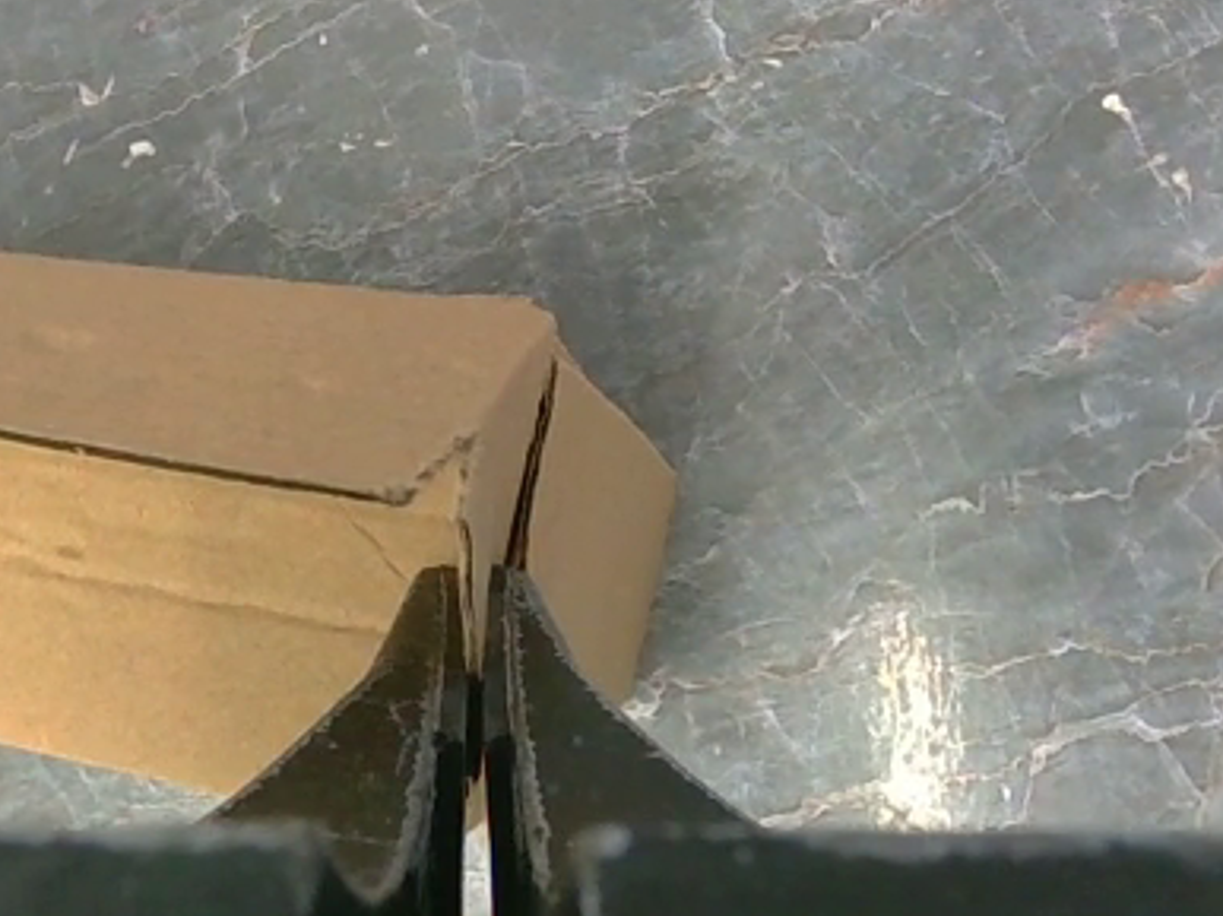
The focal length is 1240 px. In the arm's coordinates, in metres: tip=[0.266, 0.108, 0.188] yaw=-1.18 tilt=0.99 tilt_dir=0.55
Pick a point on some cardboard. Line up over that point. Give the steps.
Cardboard: pixel (106, 515)
Going straight down, the gripper lands at: (580, 590)
Error right in the image ≈ -0.048 m
Error up in the image ≈ 0.011 m
Image right, in the arm's axes = (cos(yaw), sin(yaw)) = (cos(-1.18), sin(-1.18)) = (0.381, -0.925)
Image up, in the arm's axes = (-sin(yaw), cos(yaw)) = (0.925, 0.381)
Move = error right × image right + error up × image up = -0.048 × (0.381, -0.925) + 0.011 × (0.925, 0.381) = (-0.008, 0.049) m
Target = tip + move = (0.266, 0.108) + (-0.008, 0.049) = (0.258, 0.157) m
Length of the move = √((-0.008)² + 0.049²) = 0.050 m
Lined up already (within 0.02 m)? 0.050 ≥ 0.02, so no
